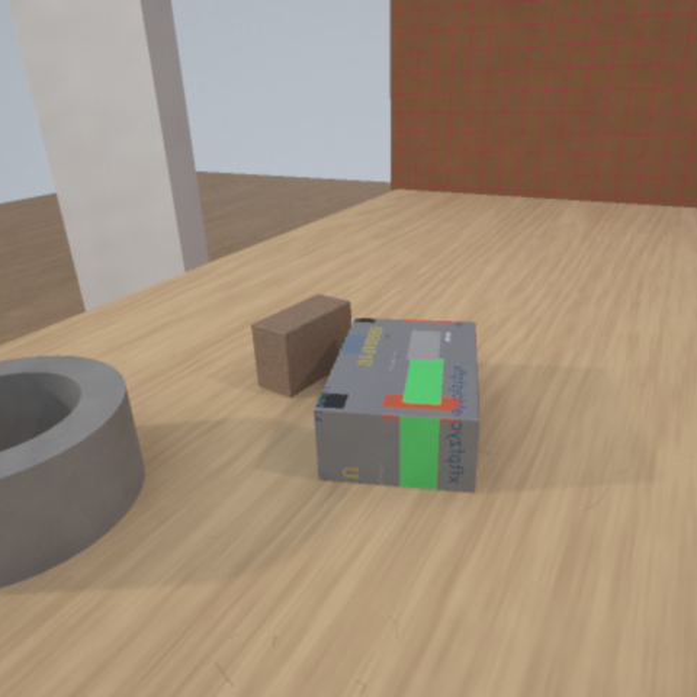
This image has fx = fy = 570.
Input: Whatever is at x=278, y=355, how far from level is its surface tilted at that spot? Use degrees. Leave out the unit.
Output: 90
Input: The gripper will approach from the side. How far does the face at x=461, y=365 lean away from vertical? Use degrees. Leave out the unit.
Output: 90
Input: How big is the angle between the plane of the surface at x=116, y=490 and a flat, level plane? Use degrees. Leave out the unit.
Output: 90
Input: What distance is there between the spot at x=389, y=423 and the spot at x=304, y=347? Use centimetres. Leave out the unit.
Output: 11
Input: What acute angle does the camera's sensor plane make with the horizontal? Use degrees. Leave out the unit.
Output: 65
